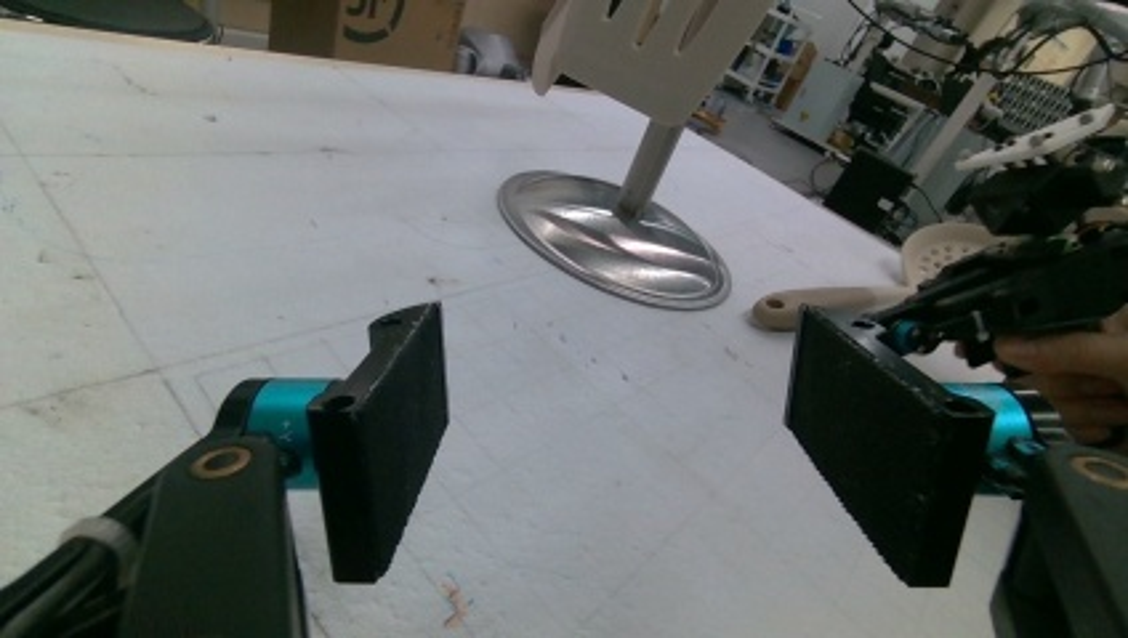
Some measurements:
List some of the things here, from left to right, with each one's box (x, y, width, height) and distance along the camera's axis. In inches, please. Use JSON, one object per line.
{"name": "white storage rack", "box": [726, 8, 85, 93], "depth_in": 148.9}
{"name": "cardboard box", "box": [774, 43, 43, 69], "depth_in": 144.9}

